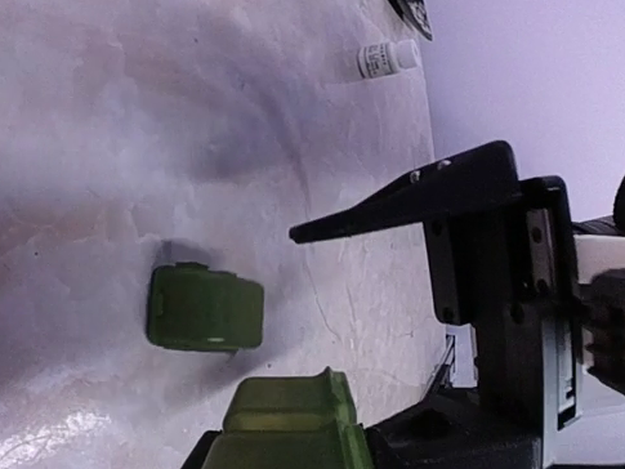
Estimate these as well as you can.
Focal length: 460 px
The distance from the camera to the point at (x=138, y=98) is 14.8 centimeters.
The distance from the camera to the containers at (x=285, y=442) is 7.2 centimeters.
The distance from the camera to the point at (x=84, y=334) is 12.3 centimeters.
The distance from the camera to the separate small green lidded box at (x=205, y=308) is 15.1 centimeters.
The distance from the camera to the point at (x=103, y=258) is 13.2 centimeters.
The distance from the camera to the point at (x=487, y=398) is 17.5 centimeters.
